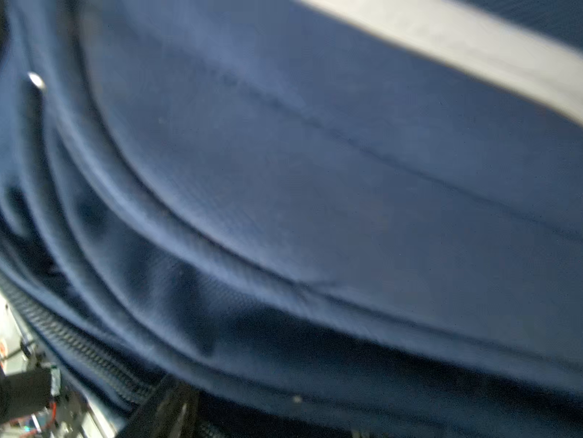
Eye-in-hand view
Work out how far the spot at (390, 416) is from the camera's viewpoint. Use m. Approx. 0.064 m
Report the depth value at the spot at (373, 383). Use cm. Approx. 6.6 cm
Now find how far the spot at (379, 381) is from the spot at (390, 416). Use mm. Approx. 8 mm
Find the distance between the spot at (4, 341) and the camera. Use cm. Approx. 50.3 cm
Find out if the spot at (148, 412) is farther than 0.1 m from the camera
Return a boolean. False
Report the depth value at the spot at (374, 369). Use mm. Approx. 66 mm
